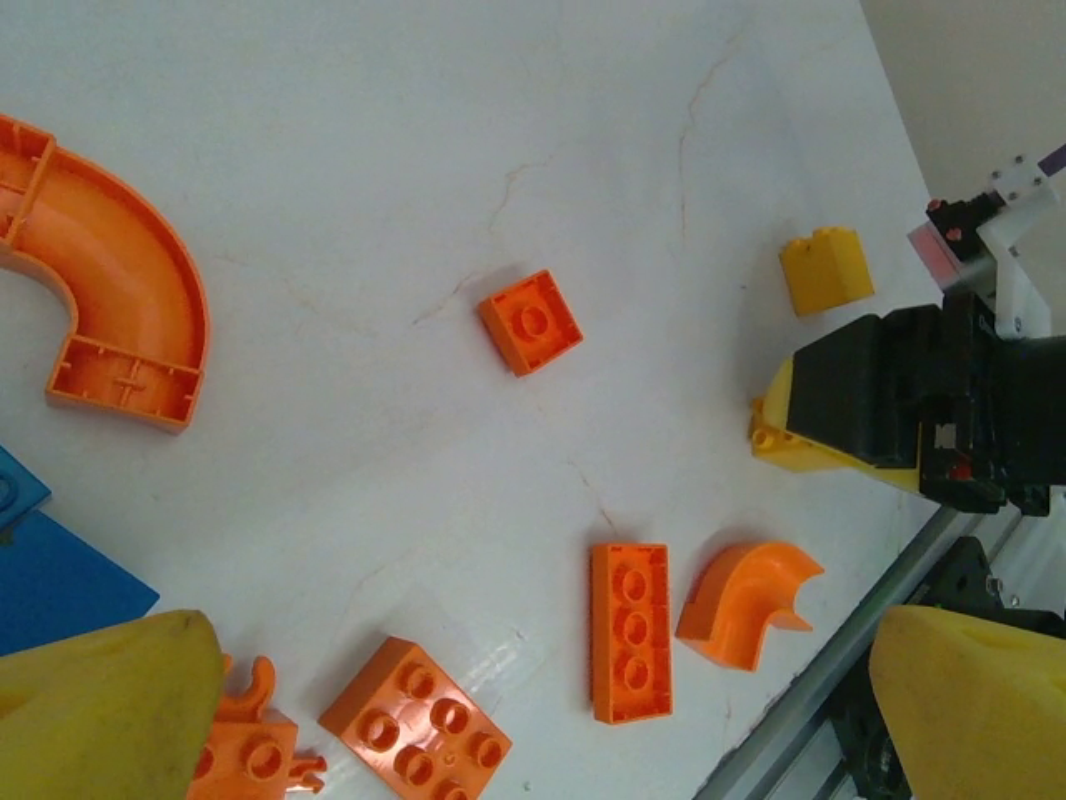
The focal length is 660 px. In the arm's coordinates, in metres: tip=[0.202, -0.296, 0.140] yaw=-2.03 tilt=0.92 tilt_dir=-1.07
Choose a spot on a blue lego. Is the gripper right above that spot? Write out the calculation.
Blue lego: pixel (57, 582)
Spot straight below the gripper: (290, 612)
Gap right in the picture ≈ -0.058 m
Gap up in the picture ≈ 0.009 m
Picture right, in the arm's axes = (cos(yaw), sin(yaw)) = (cos(-2.03), sin(-2.03)) = (-0.443, -0.896)
Picture up, in the arm's axes = (-sin(yaw), cos(yaw)) = (0.896, -0.443)
Move = gap right * picture right + gap up * picture up = -0.058 * (-0.443, -0.896) + 0.009 * (0.896, -0.443) = (0.034, 0.048) m
New position = tip + move = (0.202, -0.296) + (0.034, 0.048) = (0.236, -0.248) m
Distance to move = sqrt(0.034^2 + 0.048^2) = 0.059 m
Lined up (within 0.02 m)? 0.059 >= 0.02, so no
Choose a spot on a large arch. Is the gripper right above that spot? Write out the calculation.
Large arch: pixel (124, 284)
Spot straight below the gripper: (290, 612)
Gap right in the picture ≈ -0.055 m
Gap up in the picture ≈ 0.086 m
Picture right, in the arm's axes = (cos(yaw), sin(yaw)) = (cos(-2.03), sin(-2.03)) = (-0.443, -0.896)
Picture up, in the arm's axes = (-sin(yaw), cos(yaw)) = (0.896, -0.443)
Move = gap right * picture right + gap up * picture up = -0.055 * (-0.443, -0.896) + 0.086 * (0.896, -0.443) = (0.101, 0.011) m
New position = tip + move = (0.202, -0.296) + (0.101, 0.011) = (0.303, -0.285) m
Distance to move = sqrt(0.101^2 + 0.011^2) = 0.102 m
Lined up (within 0.02 m)? 0.102 >= 0.02, so no
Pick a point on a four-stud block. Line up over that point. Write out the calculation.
Four-stud block: pixel (533, 324)
Spot straight below the gripper: (290, 612)
Gap right in the picture ≈ 0.081 m
Gap up in the picture ≈ 0.103 m
Picture right, in the arm's axes = (cos(yaw), sin(yaw)) = (cos(-2.03), sin(-2.03)) = (-0.443, -0.896)
Picture up, in the arm's axes = (-sin(yaw), cos(yaw)) = (0.896, -0.443)
Move = gap right * picture right + gap up * picture up = 0.081 * (-0.443, -0.896) + 0.103 * (0.896, -0.443) = (0.056, -0.118) m
New position = tip + move = (0.202, -0.296) + (0.056, -0.118) = (0.258, -0.414) m
Distance to move = sqrt(0.056^2 + (-0.118)^2) = 0.131 m
Already lined up (within 0.02 m)? 0.131 >= 0.02, so no
